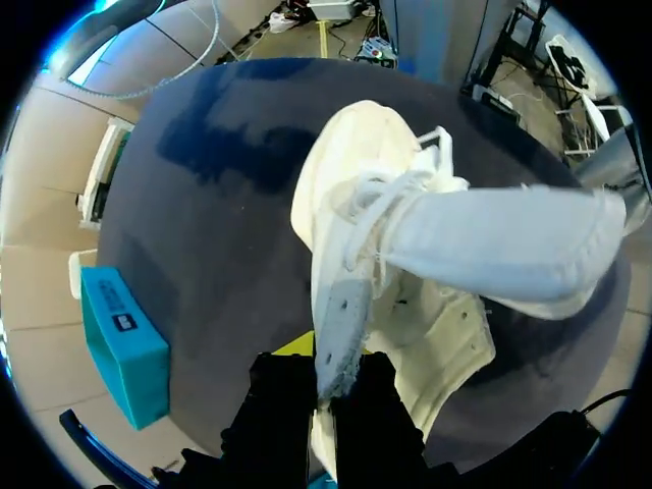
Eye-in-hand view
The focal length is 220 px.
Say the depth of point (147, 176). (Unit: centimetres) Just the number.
39.1

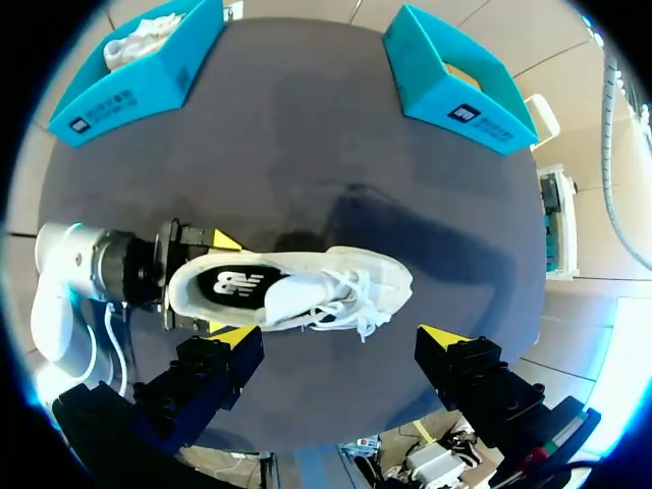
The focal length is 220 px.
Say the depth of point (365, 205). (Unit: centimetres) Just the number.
31.7

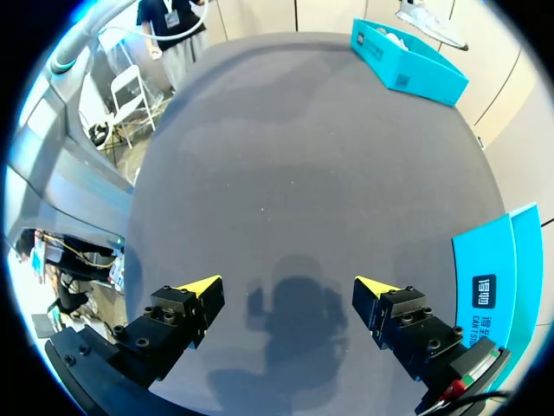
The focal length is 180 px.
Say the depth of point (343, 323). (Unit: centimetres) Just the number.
21.2

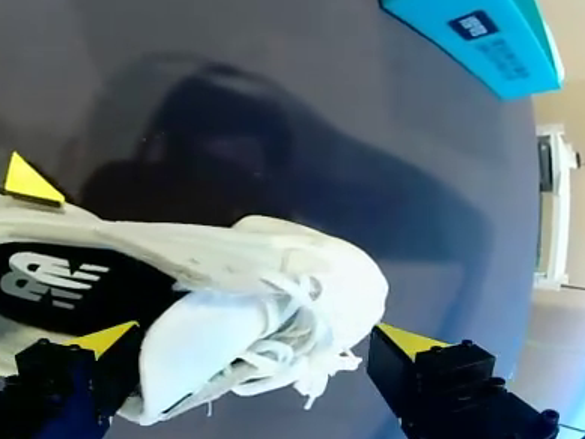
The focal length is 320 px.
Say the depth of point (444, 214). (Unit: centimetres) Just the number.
36.1

